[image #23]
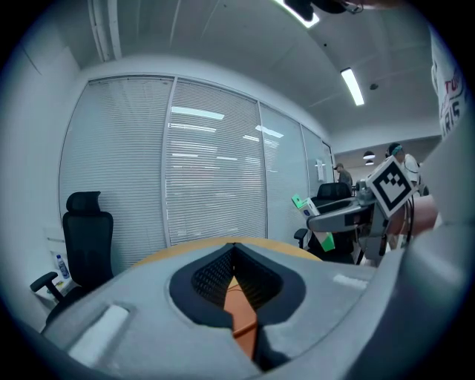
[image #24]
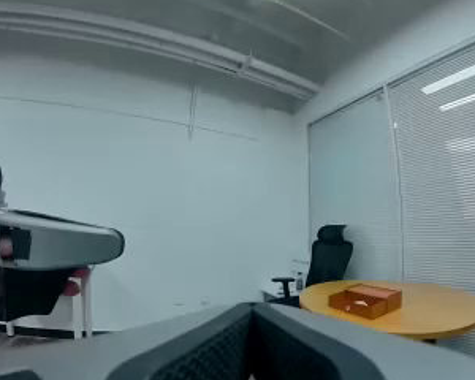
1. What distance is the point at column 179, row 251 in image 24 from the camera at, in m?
2.38
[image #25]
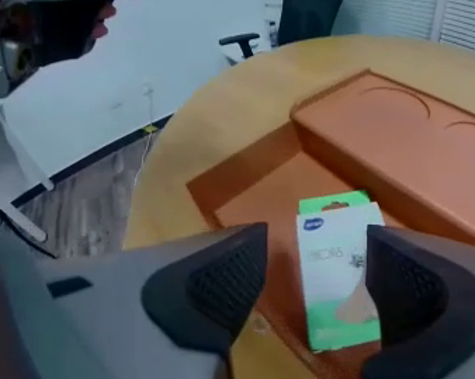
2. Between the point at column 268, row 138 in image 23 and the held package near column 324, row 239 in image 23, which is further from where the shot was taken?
point at column 268, row 138 in image 23
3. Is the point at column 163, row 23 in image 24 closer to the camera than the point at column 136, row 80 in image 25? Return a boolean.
false
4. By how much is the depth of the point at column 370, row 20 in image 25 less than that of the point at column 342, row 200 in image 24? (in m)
1.62
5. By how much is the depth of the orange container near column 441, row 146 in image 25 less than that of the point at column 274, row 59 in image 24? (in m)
2.79
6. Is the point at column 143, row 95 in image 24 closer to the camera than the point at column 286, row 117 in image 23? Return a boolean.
false
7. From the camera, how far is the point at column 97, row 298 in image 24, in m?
2.02
